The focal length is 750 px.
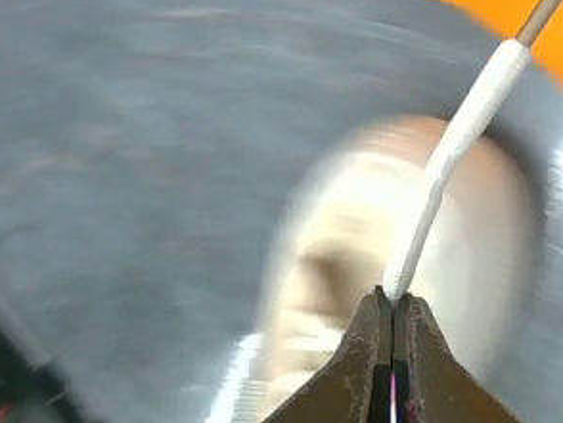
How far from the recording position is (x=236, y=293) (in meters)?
0.42

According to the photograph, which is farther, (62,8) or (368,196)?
(62,8)

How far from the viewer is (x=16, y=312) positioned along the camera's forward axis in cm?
58.7

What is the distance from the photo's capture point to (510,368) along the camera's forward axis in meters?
0.31

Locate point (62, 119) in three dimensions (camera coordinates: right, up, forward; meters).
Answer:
(-0.140, 0.060, 0.517)

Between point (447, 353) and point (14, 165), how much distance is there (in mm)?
503

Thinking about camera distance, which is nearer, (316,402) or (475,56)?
(316,402)

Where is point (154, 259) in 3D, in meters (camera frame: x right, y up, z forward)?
(-0.074, -0.029, 0.467)

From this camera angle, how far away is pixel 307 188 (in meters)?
0.38

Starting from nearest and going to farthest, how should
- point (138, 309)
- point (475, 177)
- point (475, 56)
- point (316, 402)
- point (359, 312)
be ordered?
point (316, 402), point (359, 312), point (475, 177), point (475, 56), point (138, 309)

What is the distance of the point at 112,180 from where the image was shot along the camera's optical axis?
0.49 m

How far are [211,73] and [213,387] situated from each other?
6.98 inches

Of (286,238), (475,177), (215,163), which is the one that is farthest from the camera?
(215,163)

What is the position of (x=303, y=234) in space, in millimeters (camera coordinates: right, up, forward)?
(10, -10, 318)

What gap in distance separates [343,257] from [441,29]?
0.345 ft

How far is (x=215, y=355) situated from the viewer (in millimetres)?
439

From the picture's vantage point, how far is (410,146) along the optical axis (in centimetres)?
28.1

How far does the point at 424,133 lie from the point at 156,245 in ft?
0.74

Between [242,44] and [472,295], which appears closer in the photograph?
[472,295]

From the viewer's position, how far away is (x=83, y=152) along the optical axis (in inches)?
19.85

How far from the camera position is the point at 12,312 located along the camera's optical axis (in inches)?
23.26

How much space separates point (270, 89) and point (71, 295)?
233 millimetres
